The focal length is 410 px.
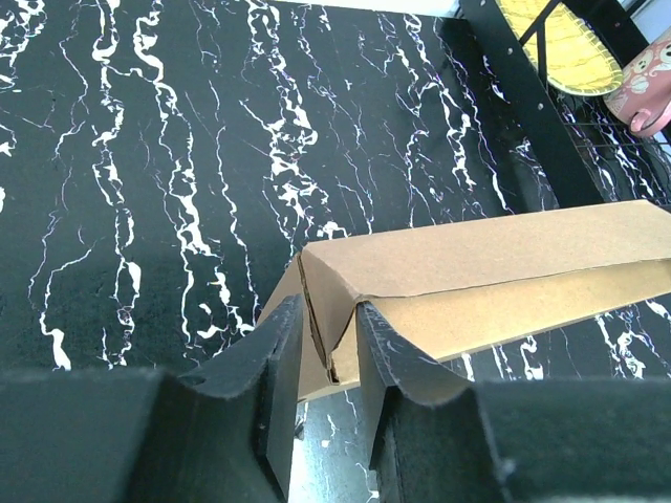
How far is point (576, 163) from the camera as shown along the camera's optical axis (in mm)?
454

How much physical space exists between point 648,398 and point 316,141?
434 mm

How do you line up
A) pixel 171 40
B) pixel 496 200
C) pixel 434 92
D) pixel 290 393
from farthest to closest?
pixel 434 92, pixel 496 200, pixel 171 40, pixel 290 393

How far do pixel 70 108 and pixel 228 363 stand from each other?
399 millimetres

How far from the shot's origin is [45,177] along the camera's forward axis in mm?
346

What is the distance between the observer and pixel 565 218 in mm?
235

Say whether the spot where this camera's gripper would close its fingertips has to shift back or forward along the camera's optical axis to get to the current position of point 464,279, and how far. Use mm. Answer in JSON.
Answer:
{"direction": "forward", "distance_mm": 20}

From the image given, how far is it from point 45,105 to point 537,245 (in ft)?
1.390

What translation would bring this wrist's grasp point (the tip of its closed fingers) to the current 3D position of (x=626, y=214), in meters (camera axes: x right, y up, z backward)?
(0.186, 0.045, -0.108)

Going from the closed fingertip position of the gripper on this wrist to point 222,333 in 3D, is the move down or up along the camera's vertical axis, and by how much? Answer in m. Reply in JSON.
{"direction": "down", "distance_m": 0.046}

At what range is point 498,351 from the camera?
16.22 inches

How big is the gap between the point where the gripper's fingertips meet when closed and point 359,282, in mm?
15

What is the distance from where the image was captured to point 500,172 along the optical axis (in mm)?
507

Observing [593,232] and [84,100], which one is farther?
[84,100]

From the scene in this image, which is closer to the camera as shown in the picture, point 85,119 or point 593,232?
point 593,232

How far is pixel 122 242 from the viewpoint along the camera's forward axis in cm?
34.5

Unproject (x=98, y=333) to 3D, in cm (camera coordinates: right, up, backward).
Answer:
(-18.5, -6.1, -31.4)

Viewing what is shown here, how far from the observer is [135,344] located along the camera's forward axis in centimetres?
32.0

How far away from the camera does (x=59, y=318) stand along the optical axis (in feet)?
1.020

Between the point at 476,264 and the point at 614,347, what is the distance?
389 millimetres

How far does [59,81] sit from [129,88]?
0.197 ft

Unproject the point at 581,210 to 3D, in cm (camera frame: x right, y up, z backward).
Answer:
(15.0, 2.8, -24.8)

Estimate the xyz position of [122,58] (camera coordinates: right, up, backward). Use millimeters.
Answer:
(-219, 201, -412)

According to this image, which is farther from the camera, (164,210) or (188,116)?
(188,116)

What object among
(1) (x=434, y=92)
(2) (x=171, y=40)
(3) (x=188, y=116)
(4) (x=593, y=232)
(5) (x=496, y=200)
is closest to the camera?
(4) (x=593, y=232)

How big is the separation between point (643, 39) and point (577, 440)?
2.723 ft

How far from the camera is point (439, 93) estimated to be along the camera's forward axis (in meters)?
0.528
